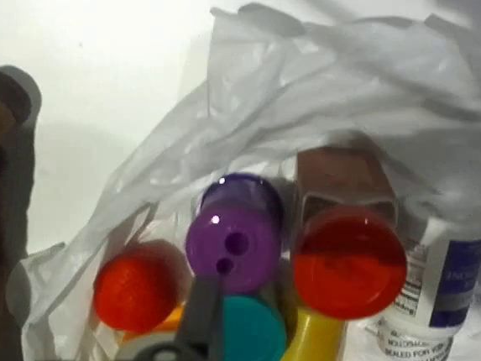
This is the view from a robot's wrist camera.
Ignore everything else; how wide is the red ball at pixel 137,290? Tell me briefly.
About 4.7 centimeters across.
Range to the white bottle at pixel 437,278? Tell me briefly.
30.1 centimeters.
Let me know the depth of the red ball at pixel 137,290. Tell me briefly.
31.7 centimeters from the camera.
